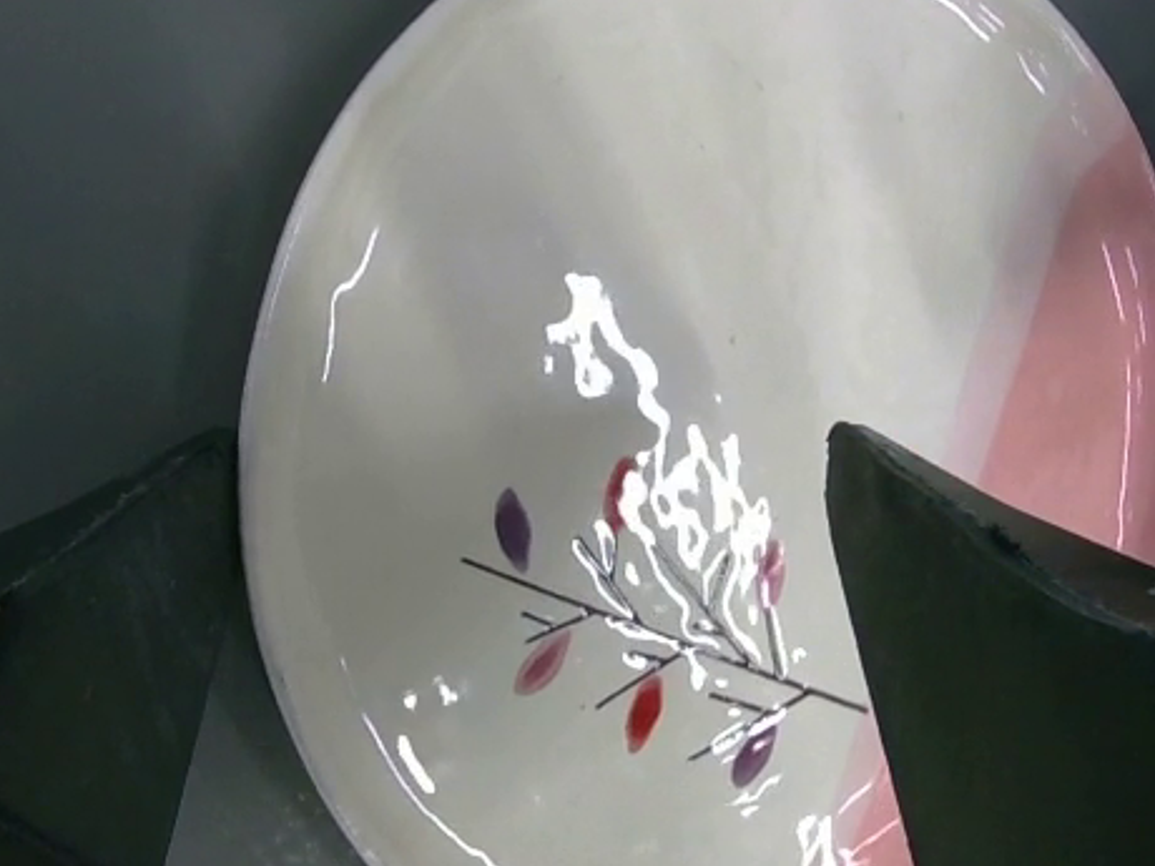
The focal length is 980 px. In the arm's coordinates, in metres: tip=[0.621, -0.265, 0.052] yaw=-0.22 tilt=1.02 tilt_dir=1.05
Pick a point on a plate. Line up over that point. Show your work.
Plate: pixel (744, 161)
Where the gripper would land: (510, 449)
Offset right in the image ~ 0.043 m
Offset up in the image ~ 0.050 m
Image right, in the arm's axes = (cos(yaw), sin(yaw)) = (cos(-0.22), sin(-0.22)) = (0.976, -0.218)
Image up, in the arm's axes = (-sin(yaw), cos(yaw)) = (0.218, 0.976)
Move = offset right * image right + offset up * image up = 0.043 * (0.976, -0.218) + 0.050 * (0.218, 0.976) = (0.053, 0.039) m
New position = tip + move = (0.621, -0.265) + (0.053, 0.039) = (0.674, -0.226) m
Length of the move = sqrt(0.053**2 + 0.039**2) = 0.066 m
Lined up already (within 0.02 m)? 0.066 >= 0.02, so no
